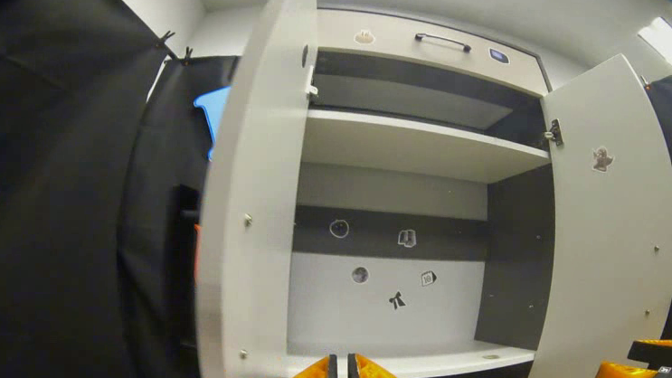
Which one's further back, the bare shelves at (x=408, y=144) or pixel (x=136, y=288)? pixel (x=136, y=288)
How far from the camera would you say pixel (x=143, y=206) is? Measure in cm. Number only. 69.0
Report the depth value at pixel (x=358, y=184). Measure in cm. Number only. 68.1
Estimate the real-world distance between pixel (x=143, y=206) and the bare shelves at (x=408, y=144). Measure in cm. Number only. 71.1
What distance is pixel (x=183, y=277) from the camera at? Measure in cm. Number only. 67.6
